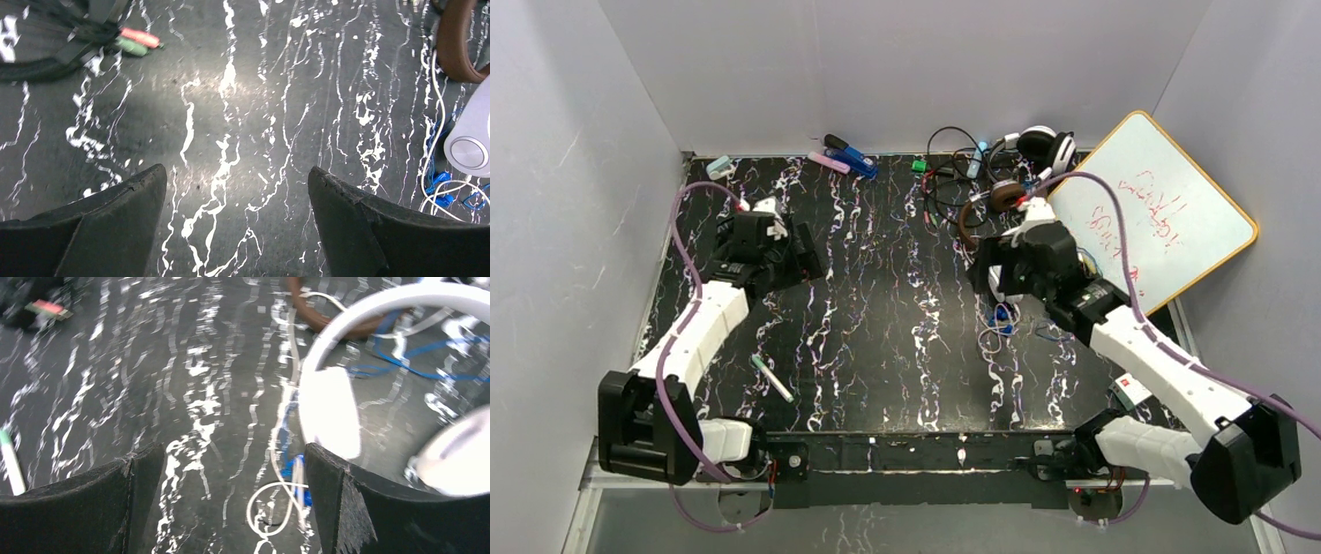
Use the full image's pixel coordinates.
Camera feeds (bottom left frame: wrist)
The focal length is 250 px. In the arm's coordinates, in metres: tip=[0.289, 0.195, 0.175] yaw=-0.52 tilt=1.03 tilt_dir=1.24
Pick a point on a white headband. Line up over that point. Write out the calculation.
White headband: pixel (370, 312)
Going straight down, the gripper lands at: (277, 449)
Gap right in the picture ≈ 0.102 m
Gap up in the picture ≈ 0.128 m
Picture right, in the arm's axes = (cos(yaw), sin(yaw)) = (cos(-0.52), sin(-0.52)) = (0.868, -0.497)
Picture up, in the arm's axes = (-sin(yaw), cos(yaw)) = (0.497, 0.868)
Move = gap right * picture right + gap up * picture up = 0.102 * (0.868, -0.497) + 0.128 * (0.497, 0.868) = (0.152, 0.060) m
Goal = tip + move = (0.289, 0.195) + (0.152, 0.060) = (0.441, 0.255) m
Distance to move = sqrt(0.152^2 + 0.060^2) = 0.163 m
Lined up already (within 0.02 m)? 0.163 >= 0.02, so no
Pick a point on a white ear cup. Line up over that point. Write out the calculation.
White ear cup: pixel (456, 456)
Going straight down, the gripper lands at: (277, 449)
Gap right in the picture ≈ 0.160 m
Gap up in the picture ≈ -0.009 m
Picture right, in the arm's axes = (cos(yaw), sin(yaw)) = (cos(-0.52), sin(-0.52)) = (0.868, -0.497)
Picture up, in the arm's axes = (-sin(yaw), cos(yaw)) = (0.497, 0.868)
Move = gap right * picture right + gap up * picture up = 0.160 * (0.868, -0.497) + (-0.009) * (0.497, 0.868) = (0.134, -0.087) m
Goal = tip + move = (0.289, 0.195) + (0.134, -0.087) = (0.423, 0.108) m
Distance to move = sqrt(0.134^2 + (-0.087)^2) = 0.160 m
Lined up already (within 0.02 m)? 0.160 >= 0.02, so no
